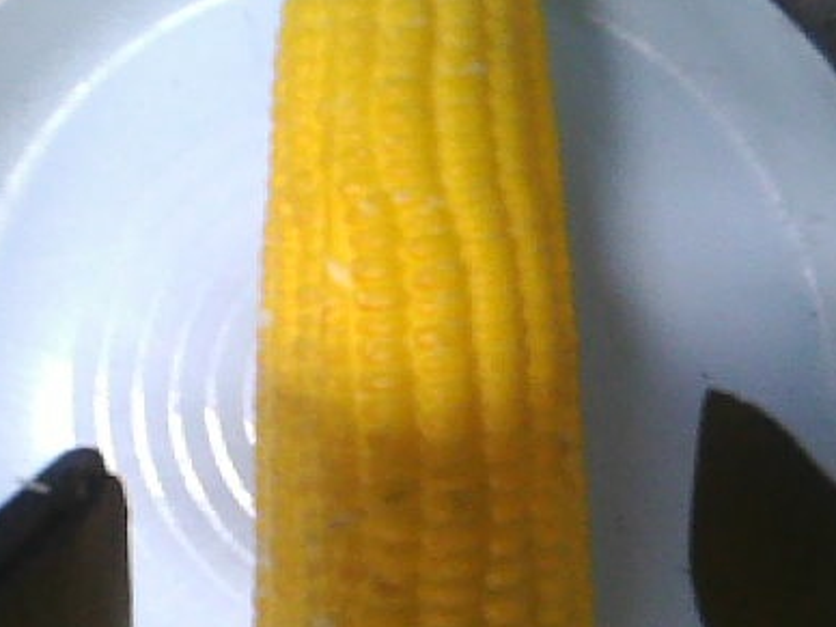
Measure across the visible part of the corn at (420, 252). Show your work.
Real size ≈ 4.4 cm
Edge pixels: (263, 252), (565, 252)
Size in the image = 565 − 263 = 302 px
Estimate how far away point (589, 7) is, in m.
0.179
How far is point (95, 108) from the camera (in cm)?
19.5
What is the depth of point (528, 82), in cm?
15.0
